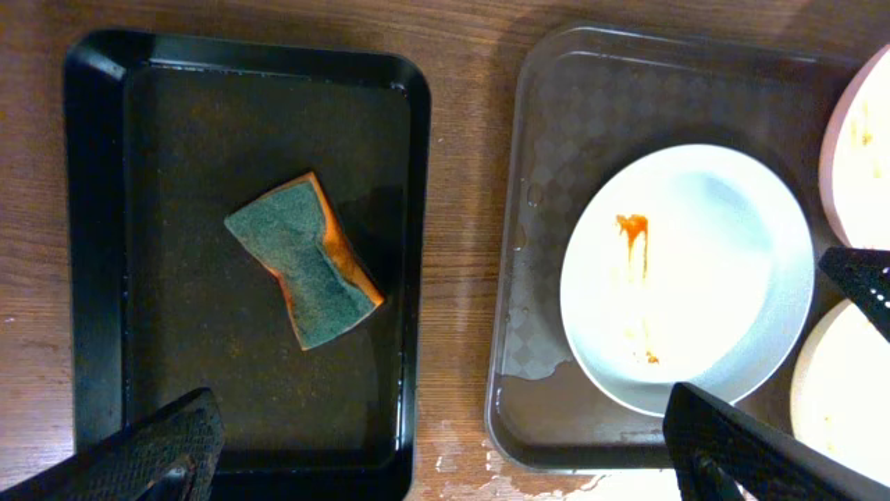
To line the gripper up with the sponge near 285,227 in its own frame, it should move 9 centimeters to the left and 3 centimeters down.
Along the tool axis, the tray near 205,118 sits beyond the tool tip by 21 centimeters.
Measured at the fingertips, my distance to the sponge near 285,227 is 19 centimeters.
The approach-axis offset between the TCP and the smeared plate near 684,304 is 21 centimeters.
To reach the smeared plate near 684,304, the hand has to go right.
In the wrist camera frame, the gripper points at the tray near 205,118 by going up.
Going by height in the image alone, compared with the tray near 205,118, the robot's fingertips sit lower.
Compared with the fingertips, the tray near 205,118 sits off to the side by 15 centimeters to the left.
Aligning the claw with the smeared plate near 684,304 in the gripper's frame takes 18 centimeters to the right and 11 centimeters down.
